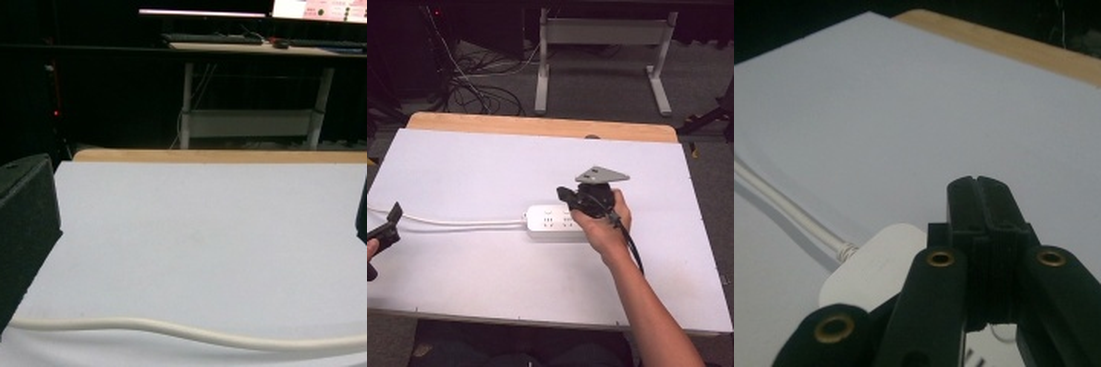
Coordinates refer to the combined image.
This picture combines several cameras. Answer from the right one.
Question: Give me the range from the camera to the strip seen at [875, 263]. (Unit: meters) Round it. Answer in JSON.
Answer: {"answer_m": 0.19}

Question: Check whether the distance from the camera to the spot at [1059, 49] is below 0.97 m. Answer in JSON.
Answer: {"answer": true}

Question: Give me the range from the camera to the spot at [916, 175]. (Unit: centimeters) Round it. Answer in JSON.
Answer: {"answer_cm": 27}

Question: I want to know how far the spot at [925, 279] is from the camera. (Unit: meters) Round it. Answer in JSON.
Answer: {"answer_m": 0.07}

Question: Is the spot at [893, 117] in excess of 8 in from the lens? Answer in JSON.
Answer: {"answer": true}

